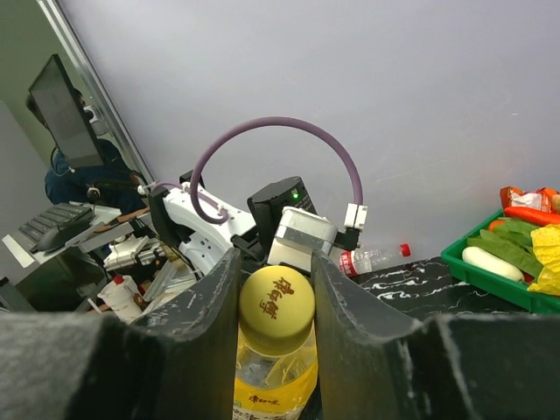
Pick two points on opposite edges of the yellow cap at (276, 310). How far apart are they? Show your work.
Actual size ≈ 3.1 cm
Edge pixels: (276, 266), (276, 355)
Size in the image = 355 − 266 = 89 px
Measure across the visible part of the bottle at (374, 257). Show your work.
Actual size ≈ 5.5 cm
Edge pixels: (373, 248), (377, 270)
Size in the image = √((377 − 373)² + (270 − 248)²) = 22 px
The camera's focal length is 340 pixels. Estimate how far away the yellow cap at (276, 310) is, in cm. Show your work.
Distance = focal length × actual size / size in the image = 340 × 3.1 / 89 = 11.8 cm
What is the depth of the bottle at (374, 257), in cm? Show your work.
Distance = focal length × actual size / size in the image = 340 × 5.5 / 22 = 85.0 cm
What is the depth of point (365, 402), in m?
0.063
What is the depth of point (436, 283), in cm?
74.7
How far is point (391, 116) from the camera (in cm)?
74.1
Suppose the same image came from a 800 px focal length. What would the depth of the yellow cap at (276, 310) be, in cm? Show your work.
Distance = focal length × actual size / size in the image = 800 × 3.1 / 89 = 27.9 cm
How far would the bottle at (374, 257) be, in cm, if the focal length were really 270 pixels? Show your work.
Distance = focal length × actual size / size in the image = 270 × 5.5 / 22 = 67.5 cm
